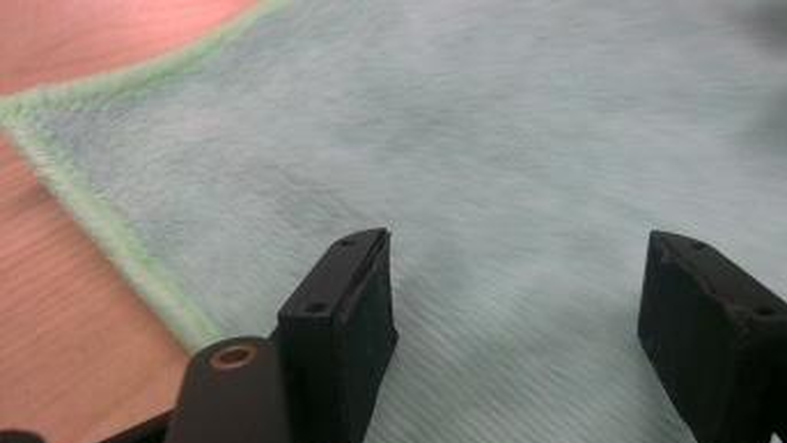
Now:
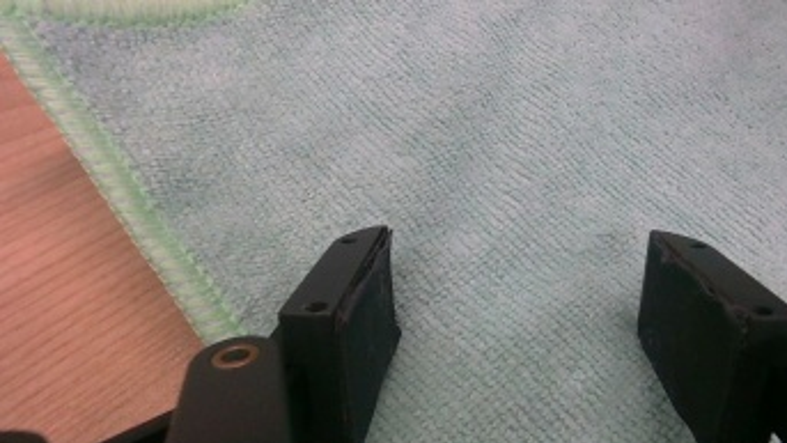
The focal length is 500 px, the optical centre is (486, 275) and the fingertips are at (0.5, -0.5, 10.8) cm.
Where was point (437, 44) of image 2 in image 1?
[394, 60]
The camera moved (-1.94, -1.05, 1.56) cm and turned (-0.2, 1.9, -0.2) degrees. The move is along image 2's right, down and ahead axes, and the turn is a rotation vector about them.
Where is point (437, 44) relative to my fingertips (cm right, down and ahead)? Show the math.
Match in image 1: (394, 60)
Lens distortion: small
Without the rotation = (394, 60) rotated by (0.2, -1.9, 0.2) degrees = (377, 56)
Shift in x = 377 - 437 = -60 px
Pixels from centre = 377 - 486 = -109 px
Depth = (focal length * move right - pixels from centre * move ahead) / shift = (500 * (-1.94) - (-109) * 1.56) / (-60) = (-970 - (-170.04)) / (-60) = -799.96 / (-60) = 13.3 cm
Right of the camera = (x - centre x) * depth / focal length = (437 - 486) * 13.3 / 500 = -1.3 cm
Down from the camera = (y - centre y) * depth / focal length = (44 - 275) * 13.3 / 500 = -6.1 cm
Offset = (right, down, depth) - fingertips = (-1.3, -6.1, 13.3) - (0.5, -0.5, 10.8) = (-1.8, -5.6, 2.5) cm
Is that point where the fingertips would close? no
